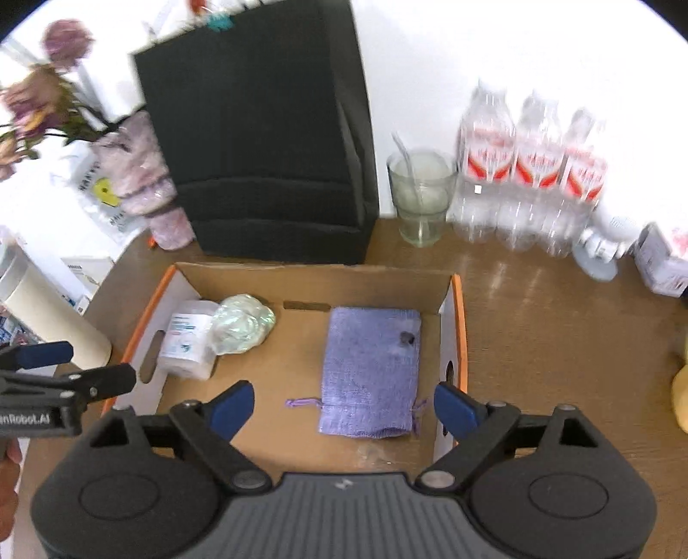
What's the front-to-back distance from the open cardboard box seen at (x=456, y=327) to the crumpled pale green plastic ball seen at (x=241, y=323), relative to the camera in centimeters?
4.9
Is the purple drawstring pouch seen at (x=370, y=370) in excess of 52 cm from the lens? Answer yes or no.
No.
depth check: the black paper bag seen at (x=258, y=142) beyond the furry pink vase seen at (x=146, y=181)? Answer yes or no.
No.
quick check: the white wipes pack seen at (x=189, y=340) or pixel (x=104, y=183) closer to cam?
white wipes pack seen at (x=189, y=340)
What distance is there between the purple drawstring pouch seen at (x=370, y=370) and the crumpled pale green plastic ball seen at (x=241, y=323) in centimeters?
14.0
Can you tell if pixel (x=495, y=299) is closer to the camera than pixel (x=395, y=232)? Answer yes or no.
Yes.
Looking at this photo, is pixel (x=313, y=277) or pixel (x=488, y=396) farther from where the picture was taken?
pixel (x=313, y=277)
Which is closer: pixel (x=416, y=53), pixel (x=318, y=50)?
pixel (x=318, y=50)
